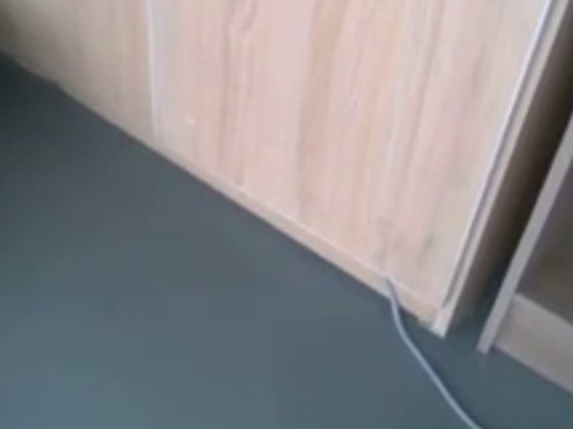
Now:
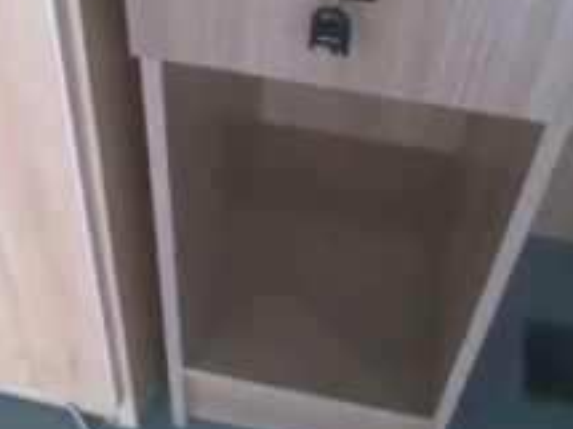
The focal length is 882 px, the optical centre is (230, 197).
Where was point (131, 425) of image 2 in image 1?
[440, 331]
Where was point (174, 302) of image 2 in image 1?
[541, 220]
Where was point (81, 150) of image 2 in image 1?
[538, 45]
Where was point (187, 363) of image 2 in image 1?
[520, 289]
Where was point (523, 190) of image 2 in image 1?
out of view
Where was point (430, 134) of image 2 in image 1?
out of view
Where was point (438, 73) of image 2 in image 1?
out of view
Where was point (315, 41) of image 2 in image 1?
out of view
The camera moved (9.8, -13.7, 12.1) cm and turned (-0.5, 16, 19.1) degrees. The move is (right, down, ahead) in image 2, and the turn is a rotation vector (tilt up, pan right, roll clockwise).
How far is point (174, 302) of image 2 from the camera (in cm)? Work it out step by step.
In image 1: (541, 220)
Lens distortion: small
Without the rotation = (541, 220) rotated by (0.5, -16, -19.1) degrees = (277, 153)
Disparity in y = 153 - 302 = -149 px
Pixels from centre = 153 - 197 = -44 px
Depth = (focal length · move down - pixels from centre · move ahead) / disparity = (882 · (-13.7) - (-44) · 12.1) / (-149) = (-12083.4 - (-532.4)) / (-149) = -11551 / (-149) = 77.5 cm
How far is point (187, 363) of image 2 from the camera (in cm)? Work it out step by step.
In image 1: (520, 289)
Lens distortion: small
Without the rotation = (520, 289) rotated by (0.5, -16, -19.1) degrees = (280, 222)
Disparity in y = 222 - 363 = -141 px
Pixels from centre = 222 - 197 = 25 px
Depth = (focal length · move down - pixels from centre · move ahead) / disparity = (882 · (-13.7) - 25 · 12.1) / (-141) = (-12083.4 - 302.5) / (-141) = -12385.9 / (-141) = 87.8 cm
